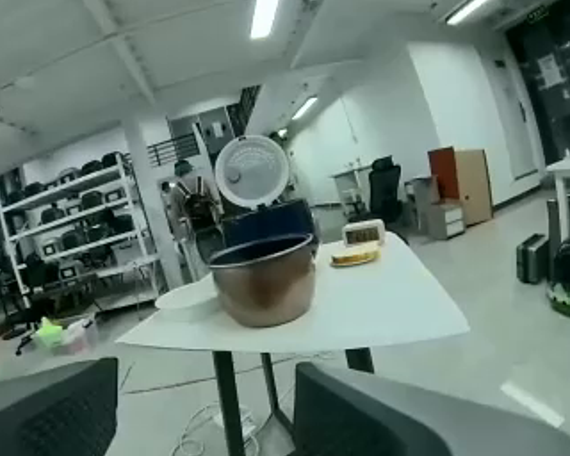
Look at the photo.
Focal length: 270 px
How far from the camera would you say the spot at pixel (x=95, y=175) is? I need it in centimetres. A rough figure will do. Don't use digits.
Two hundred sixty-eight centimetres.
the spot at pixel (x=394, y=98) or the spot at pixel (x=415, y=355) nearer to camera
The spot at pixel (x=415, y=355).
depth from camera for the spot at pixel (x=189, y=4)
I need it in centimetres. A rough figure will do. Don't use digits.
One hundred ninety-two centimetres.
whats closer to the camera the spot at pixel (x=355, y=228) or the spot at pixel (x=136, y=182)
The spot at pixel (x=355, y=228).
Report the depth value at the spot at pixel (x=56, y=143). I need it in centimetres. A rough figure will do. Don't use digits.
Two hundred eighty-three centimetres.
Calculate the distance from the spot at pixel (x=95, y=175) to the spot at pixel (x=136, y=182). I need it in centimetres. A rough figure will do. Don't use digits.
Sixty-one centimetres.
